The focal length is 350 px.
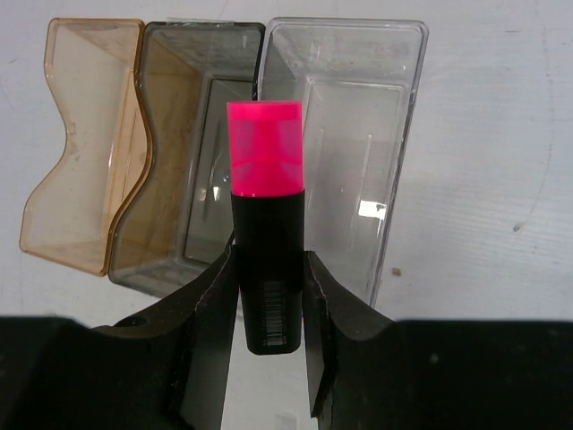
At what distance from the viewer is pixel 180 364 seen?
0.207 ft

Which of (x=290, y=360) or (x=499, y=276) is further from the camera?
(x=290, y=360)

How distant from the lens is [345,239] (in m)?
0.234

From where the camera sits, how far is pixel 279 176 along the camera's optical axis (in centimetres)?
12.5

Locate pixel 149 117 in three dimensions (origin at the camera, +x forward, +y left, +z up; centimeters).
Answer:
(22.5, 8.8, 6.6)

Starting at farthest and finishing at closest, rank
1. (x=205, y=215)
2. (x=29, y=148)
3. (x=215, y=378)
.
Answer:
(x=29, y=148)
(x=205, y=215)
(x=215, y=378)

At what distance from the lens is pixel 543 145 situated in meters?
0.199

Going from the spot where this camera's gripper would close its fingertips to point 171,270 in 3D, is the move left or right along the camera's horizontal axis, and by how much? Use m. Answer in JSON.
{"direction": "left", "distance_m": 0.077}

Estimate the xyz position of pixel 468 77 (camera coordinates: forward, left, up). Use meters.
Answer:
(0.211, -0.110, 0.087)

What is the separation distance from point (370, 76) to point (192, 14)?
0.152 m

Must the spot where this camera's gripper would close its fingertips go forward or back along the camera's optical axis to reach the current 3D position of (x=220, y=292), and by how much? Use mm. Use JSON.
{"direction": "back", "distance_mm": 49}

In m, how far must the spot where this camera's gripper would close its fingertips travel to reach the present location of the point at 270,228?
0.023

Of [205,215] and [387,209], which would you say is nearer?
[387,209]

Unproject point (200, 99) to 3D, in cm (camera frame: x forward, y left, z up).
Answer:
(26.6, 6.6, 9.2)

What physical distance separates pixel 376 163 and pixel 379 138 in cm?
1.6

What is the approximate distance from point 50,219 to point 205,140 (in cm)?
12.8

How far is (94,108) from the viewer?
0.273 m

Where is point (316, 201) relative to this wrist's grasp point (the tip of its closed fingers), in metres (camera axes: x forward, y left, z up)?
(0.091, -0.027, 0.030)

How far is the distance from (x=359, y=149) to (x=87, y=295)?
0.262 meters

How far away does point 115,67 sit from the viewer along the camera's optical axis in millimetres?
284

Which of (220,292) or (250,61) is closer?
(220,292)

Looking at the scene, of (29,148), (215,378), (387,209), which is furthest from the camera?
(29,148)

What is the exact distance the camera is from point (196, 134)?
26.8 centimetres

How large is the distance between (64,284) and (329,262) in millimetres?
245

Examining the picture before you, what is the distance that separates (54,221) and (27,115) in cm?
14.3

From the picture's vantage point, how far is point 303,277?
130mm

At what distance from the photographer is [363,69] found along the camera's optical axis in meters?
0.216
